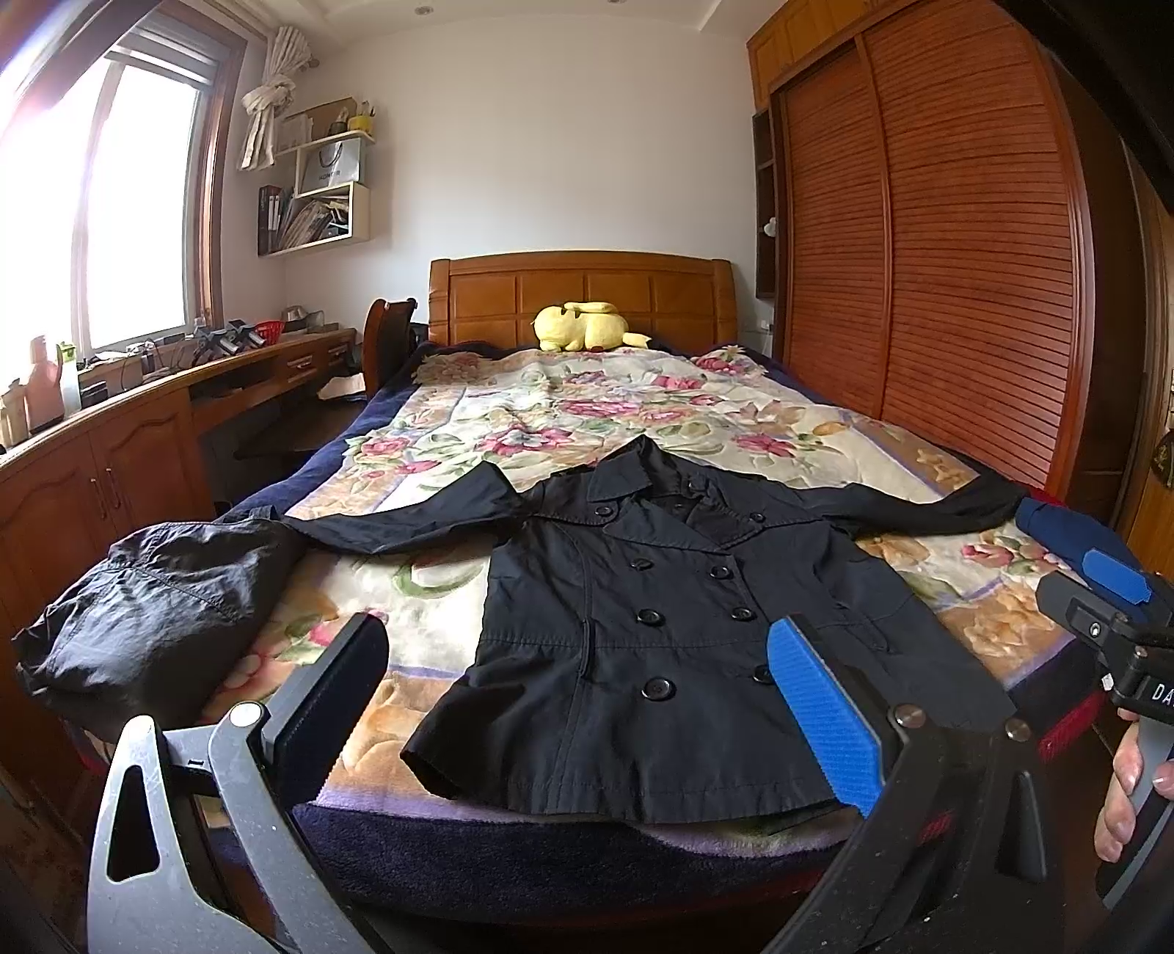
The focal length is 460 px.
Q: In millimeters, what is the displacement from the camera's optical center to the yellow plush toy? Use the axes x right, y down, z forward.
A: (7, -678, 1742)
